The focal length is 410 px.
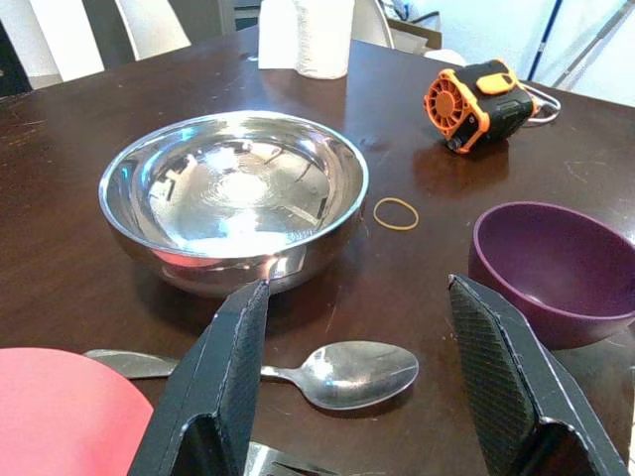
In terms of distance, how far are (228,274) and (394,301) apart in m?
0.124

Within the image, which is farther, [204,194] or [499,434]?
[204,194]

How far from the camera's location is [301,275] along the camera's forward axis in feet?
0.772

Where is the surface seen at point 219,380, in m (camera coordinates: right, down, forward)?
(-0.018, 0.025, 0.070)

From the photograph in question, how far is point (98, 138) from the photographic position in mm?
441

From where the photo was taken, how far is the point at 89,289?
0.904ft

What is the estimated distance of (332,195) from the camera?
0.293 m

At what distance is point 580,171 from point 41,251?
52.1cm

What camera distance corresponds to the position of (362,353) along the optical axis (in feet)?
0.791

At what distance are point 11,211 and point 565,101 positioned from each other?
2.236ft

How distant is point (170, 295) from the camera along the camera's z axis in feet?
0.899

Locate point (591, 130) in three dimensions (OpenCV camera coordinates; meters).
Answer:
(0.346, -0.137, 0.515)

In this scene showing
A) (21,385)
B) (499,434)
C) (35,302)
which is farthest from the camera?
(35,302)

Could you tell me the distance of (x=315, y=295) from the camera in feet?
0.933

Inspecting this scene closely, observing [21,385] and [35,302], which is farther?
[35,302]

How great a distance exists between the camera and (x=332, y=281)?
0.295 meters

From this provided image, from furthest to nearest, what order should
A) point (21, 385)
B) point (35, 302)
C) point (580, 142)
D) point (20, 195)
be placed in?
point (580, 142) > point (20, 195) > point (35, 302) > point (21, 385)

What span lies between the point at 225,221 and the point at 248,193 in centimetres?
3.1

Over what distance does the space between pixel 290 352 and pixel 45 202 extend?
0.266 metres

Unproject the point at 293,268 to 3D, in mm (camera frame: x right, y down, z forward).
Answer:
(-16, 17, 225)

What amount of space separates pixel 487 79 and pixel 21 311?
440 millimetres

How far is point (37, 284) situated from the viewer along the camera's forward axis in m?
0.278

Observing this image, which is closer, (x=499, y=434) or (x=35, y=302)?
(x=499, y=434)
